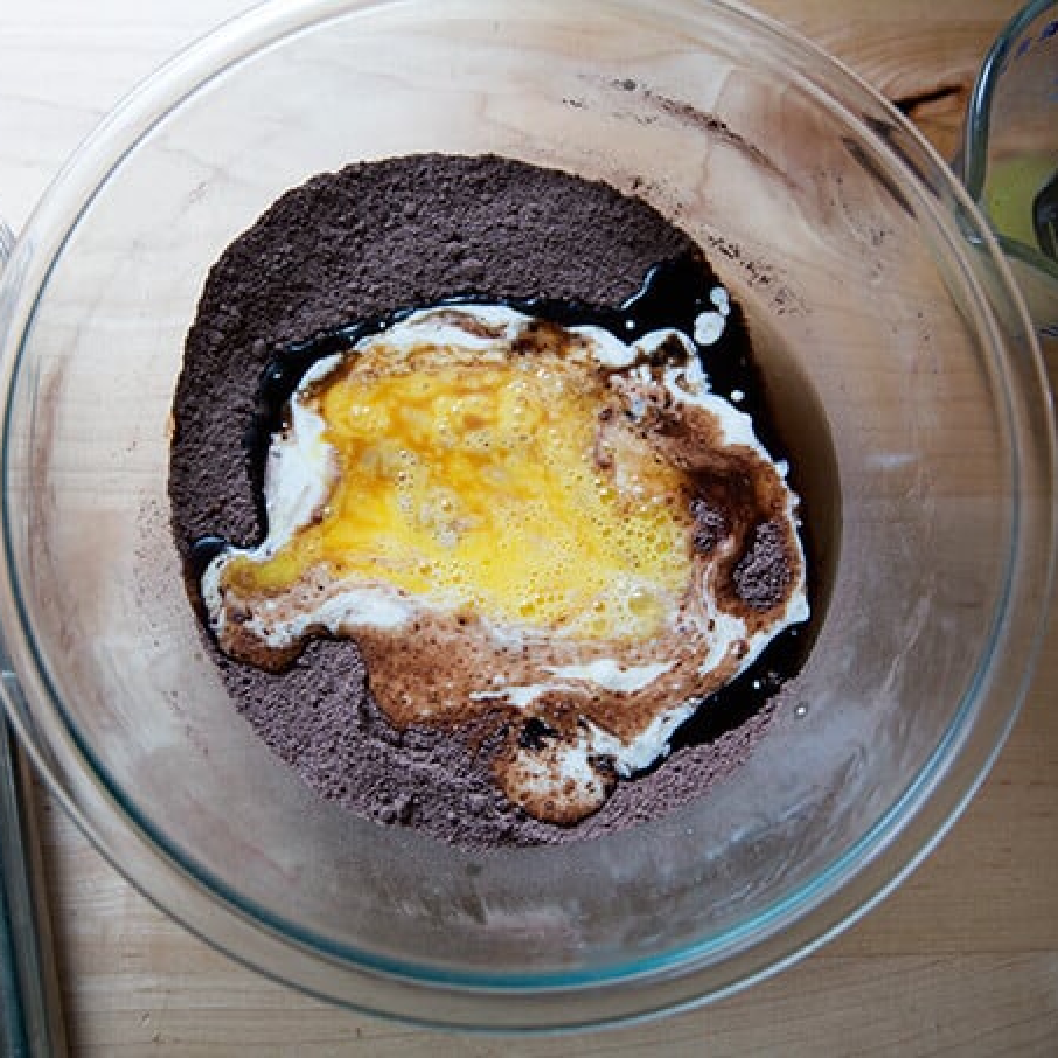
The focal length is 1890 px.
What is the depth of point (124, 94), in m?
0.616
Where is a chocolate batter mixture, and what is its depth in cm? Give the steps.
Position in the image: (365, 281)
Edge pixels: (379, 164), (458, 841)
Span in pixels = sqrt((458 - 379)^2 + (841 - 164)^2) = 682 px
Actual span ≈ 23.2 cm
Depth = focal length * actual span / span in pixels = 1890 * 23.2 / 682 = 64.3 cm
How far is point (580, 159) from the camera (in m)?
0.646
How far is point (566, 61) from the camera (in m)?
0.631
